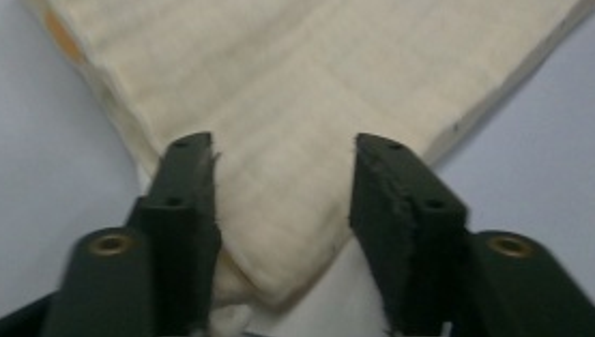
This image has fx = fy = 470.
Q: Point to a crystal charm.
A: Crystal charm not found.
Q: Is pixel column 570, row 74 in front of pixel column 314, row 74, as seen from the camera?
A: No.
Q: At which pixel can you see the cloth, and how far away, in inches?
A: column 314, row 33, 6.3 in
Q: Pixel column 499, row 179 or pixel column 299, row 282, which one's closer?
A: pixel column 299, row 282
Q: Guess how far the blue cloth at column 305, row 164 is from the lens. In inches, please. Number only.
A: No blue cloth in this image.
